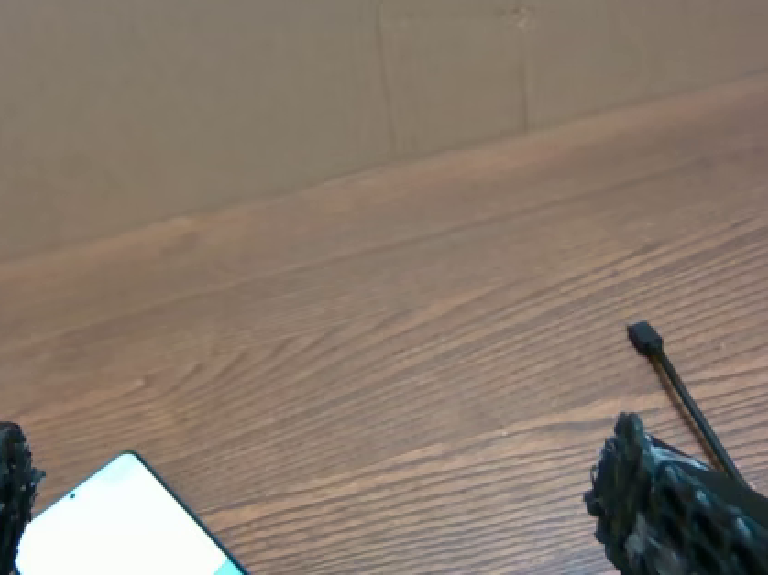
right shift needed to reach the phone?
nope
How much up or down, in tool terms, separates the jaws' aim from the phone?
You need 182 millimetres down.
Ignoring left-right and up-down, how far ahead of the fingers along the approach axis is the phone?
Estimated 131 millimetres.
